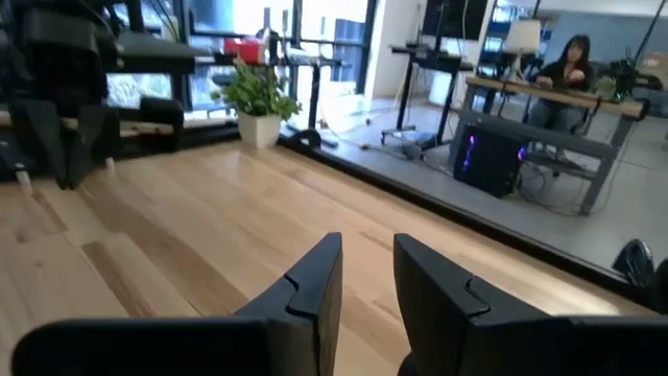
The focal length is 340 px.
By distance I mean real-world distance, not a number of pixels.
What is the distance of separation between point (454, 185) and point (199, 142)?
8.821 feet

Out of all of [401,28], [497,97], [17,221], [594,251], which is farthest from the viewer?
[401,28]

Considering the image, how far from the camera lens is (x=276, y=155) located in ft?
2.295

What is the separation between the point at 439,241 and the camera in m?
0.470

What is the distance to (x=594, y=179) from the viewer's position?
272.4cm

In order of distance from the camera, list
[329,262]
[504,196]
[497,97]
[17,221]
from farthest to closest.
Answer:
[497,97]
[504,196]
[17,221]
[329,262]

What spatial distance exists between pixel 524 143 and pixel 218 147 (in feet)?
8.968

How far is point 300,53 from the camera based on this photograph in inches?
129.31

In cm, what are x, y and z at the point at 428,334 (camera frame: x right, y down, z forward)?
(2.0, 3.3, 7.7)

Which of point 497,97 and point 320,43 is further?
point 320,43

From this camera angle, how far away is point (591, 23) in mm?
3948

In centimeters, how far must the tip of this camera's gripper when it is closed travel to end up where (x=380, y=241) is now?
34.9

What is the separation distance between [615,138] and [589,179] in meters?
0.402

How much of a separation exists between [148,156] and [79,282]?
0.346 m

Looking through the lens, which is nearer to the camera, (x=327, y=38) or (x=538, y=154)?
(x=538, y=154)

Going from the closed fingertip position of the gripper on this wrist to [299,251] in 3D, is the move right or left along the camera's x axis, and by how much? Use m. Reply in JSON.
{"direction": "left", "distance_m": 0.061}

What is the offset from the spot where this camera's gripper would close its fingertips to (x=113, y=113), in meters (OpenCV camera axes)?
(-0.225, -0.090, 0.207)

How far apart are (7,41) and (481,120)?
3.190 metres

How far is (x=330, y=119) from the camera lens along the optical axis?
456.9cm

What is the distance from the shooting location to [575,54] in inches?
108.62

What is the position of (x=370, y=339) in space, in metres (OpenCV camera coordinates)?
(0.026, 0.135, 0.303)

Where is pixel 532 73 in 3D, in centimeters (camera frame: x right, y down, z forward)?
(175.4, -105.5, 307.7)

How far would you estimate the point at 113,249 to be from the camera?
37.2 centimetres

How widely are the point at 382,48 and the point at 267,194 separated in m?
5.722

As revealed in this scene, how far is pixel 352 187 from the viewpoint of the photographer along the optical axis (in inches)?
23.58

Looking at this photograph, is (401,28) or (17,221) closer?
(17,221)

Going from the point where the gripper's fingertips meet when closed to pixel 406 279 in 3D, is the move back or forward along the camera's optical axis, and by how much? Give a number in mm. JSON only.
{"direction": "back", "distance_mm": 18}
